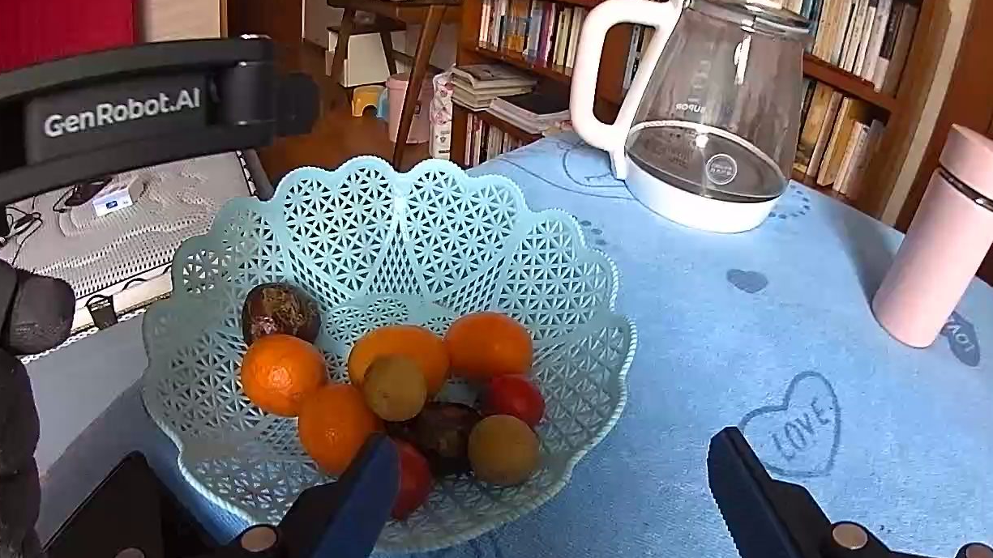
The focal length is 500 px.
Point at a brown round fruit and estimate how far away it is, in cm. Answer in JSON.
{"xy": [502, 444], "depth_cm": 17.0}
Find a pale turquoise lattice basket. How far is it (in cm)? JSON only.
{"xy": [430, 243], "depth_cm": 27.8}
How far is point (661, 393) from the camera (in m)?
0.248
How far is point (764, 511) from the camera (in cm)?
8.0
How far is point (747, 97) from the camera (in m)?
0.333
